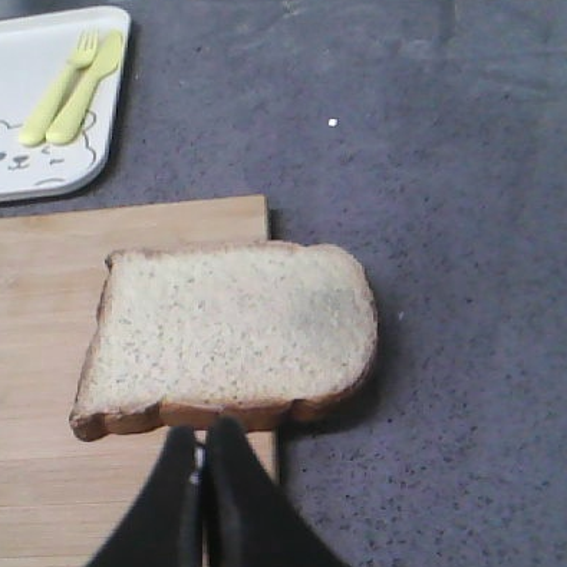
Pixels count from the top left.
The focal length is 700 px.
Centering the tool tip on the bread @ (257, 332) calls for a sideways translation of 0.9 inches to the right.
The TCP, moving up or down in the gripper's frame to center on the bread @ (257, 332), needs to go 2.6 inches down.
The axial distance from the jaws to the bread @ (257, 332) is 8.0 inches.
